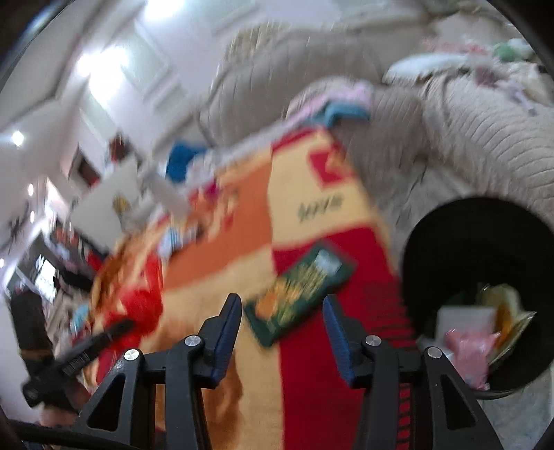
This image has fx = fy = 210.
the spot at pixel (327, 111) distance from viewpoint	0.822m.
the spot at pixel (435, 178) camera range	0.810m.
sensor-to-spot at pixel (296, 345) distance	0.154m.
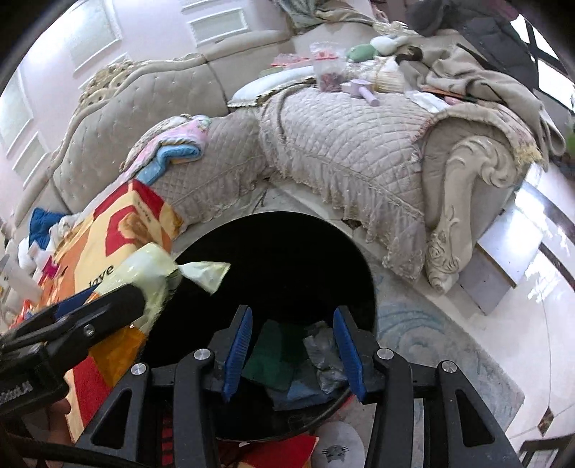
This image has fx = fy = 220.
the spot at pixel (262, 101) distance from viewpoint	1.013m.
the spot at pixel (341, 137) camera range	0.583m.
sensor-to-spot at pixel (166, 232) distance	0.548m.
